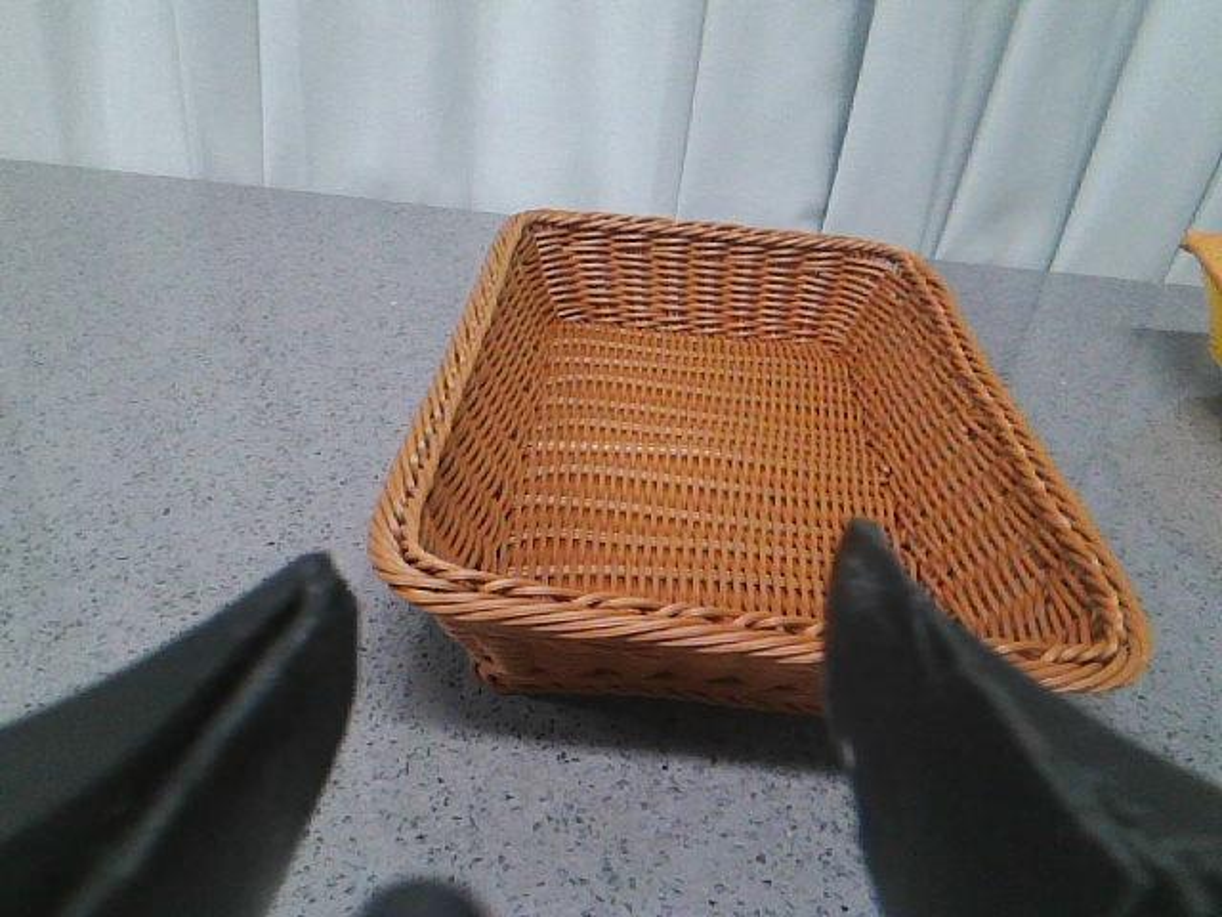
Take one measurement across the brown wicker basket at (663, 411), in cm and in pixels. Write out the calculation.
Physical size ≈ 24.1 cm
Opposite edges: (406, 441), (1068, 488)
Size in pixels = √((1068 − 406)² + (488 − 441)²) = 664 px
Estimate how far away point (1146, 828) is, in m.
0.066
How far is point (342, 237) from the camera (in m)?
0.652
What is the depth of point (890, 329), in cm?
51.0
